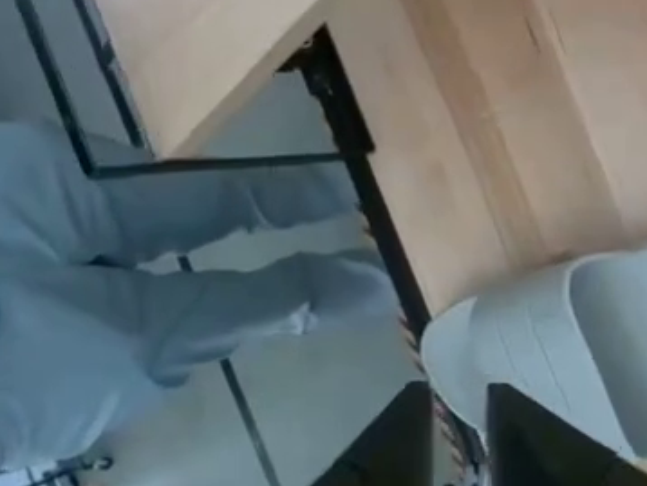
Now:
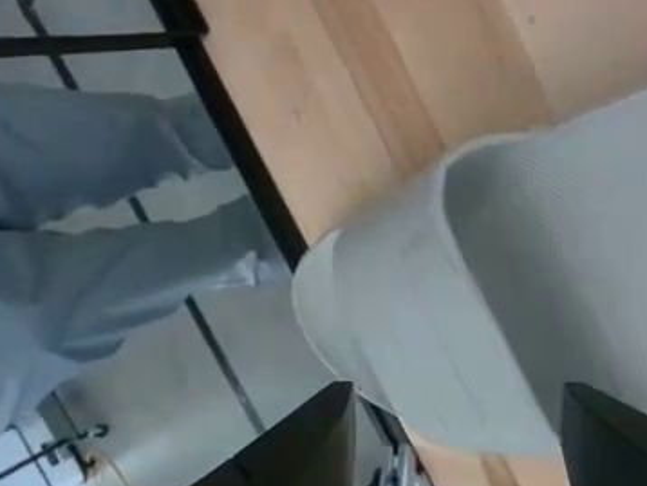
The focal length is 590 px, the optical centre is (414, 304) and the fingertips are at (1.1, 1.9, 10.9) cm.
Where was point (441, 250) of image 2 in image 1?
[568, 326]
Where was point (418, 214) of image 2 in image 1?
[549, 299]
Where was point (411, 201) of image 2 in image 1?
[543, 289]
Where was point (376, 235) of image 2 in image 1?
[512, 310]
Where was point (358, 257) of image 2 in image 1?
[503, 322]
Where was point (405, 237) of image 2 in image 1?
[537, 314]
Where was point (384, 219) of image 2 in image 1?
[519, 299]
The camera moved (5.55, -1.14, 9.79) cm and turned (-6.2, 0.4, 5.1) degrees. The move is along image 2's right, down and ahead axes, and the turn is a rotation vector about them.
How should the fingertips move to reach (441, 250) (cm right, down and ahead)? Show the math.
In image 1: (568, 326)
Lens distortion: small
With the camera's turn undone = (568, 326) rotated by (6.2, -0.4, -5.1) degrees = (563, 249)
Disparity in x = 563 - 441 = 122 px
Pixels from centre = 563 - 414 = 149 px
Depth = (focal length × move right - pixels from centre × move ahead) / disparity = (590 × 5.55 - 149 × 9.79) / 122 = (3274.5 - 1458.71) / 122 = 1815.79 / 122 = 14.9 cm
Right of the camera = (x - centre x) × depth / focal length = (441 - 414) × 14.9 / 590 = 0.7 cm
Down from the camera = (y - centre y) × depth / focal length = (250 - 304) × 14.9 / 590 = -1.4 cm
Offset = (right, down, depth) - fingertips = (0.7, -1.4, 14.9) - (1.1, 1.9, 10.9) = (-0.4, -3.3, 4.0) cm
Would the fingertips close on that exact spot? no
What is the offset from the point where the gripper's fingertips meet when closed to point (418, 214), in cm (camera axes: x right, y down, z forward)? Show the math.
In image 1: (549, 299)
Lens distortion: small
With the camera's turn undone = (549, 299) rotated by (6.2, -0.4, -5.1) degrees = (542, 223)
Disparity in x = 542 - 418 = 124 px
Pixels from centre = 542 - 414 = 128 px
Depth = (focal length × move right - pixels from centre × move ahead) / disparity = (590 × 5.55 - 128 × 9.79) / 124 = (3274.5 - 1253.12) / 124 = 2021.38 / 124 = 16.3 cm
Right of the camera = (x - centre x) × depth / focal length = (418 - 414) × 16.3 / 590 = 0.1 cm
Down from the camera = (y - centre y) × depth / focal length = (214 - 304) × 16.3 / 590 = -2.5 cm
Offset = (right, down, depth) - fingertips = (0.1, -2.5, 16.3) - (1.1, 1.9, 10.9) = (-1.0, -4.4, 5.4) cm
Would the fingertips close on that exact spot? no
